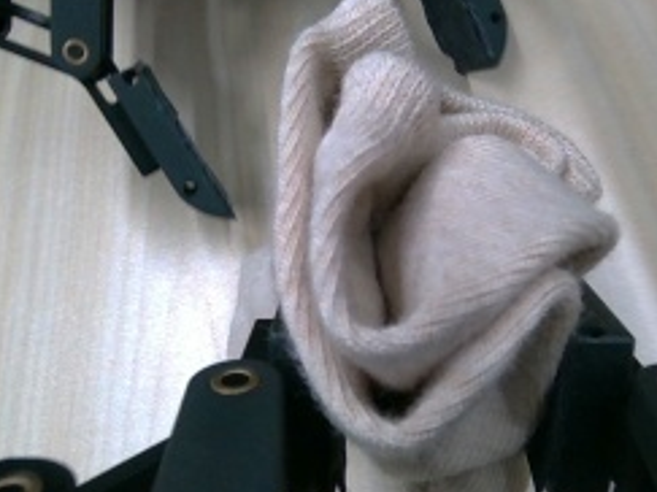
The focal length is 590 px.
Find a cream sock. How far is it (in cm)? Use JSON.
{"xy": [442, 225], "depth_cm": 7.4}
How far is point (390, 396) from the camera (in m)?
0.074
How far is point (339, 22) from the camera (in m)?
0.077
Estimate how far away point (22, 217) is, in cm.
16.4
